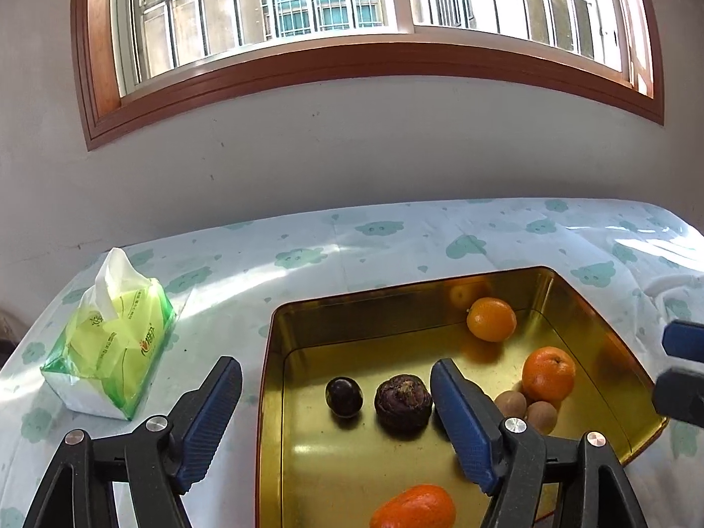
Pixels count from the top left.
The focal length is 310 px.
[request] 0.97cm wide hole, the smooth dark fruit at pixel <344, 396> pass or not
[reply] No.
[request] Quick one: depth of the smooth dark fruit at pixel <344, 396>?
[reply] Approximately 18.4cm.
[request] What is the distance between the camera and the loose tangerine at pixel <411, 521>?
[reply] Approximately 10.0cm.
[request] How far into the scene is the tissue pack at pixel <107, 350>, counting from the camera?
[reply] Approximately 19.2cm.
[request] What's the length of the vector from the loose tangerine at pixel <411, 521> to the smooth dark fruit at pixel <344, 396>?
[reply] Approximately 9.3cm.
